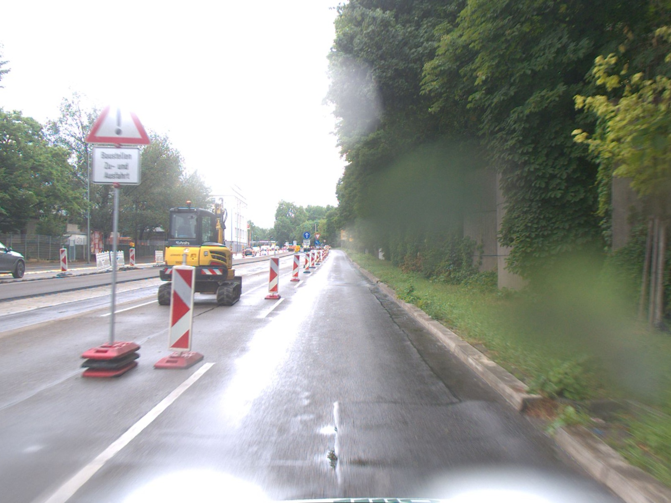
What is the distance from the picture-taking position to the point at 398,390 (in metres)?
7.38

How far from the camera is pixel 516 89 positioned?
1748 cm

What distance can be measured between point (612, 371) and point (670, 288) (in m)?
6.54

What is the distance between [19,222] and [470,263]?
44.3 m

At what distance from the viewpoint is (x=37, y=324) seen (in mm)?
13289

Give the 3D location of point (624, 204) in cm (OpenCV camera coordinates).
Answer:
(580, -90, 1343)

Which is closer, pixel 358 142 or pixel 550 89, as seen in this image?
pixel 550 89

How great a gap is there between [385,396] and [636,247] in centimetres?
817

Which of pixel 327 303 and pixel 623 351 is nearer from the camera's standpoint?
pixel 623 351

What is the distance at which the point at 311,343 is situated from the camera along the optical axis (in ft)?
36.3

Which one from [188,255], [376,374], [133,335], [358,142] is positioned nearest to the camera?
[376,374]

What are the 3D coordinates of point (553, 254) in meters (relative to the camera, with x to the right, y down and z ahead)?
(5.35, 0.06, 16.49)

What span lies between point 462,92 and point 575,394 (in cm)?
1372

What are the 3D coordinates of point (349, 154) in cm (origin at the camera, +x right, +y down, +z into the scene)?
(118, -781, 5693)

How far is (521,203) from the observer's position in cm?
1705

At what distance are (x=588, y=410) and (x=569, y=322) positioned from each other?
18.9ft

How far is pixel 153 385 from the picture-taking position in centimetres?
781

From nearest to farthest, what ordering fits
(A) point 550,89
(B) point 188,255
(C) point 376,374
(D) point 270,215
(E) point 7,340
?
(C) point 376,374
(E) point 7,340
(A) point 550,89
(B) point 188,255
(D) point 270,215

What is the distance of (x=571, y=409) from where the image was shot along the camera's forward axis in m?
5.93

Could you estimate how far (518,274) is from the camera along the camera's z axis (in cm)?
1968

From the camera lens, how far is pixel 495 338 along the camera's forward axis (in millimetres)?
9722

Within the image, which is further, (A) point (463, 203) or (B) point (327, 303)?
(A) point (463, 203)

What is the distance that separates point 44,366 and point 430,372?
4.94 meters
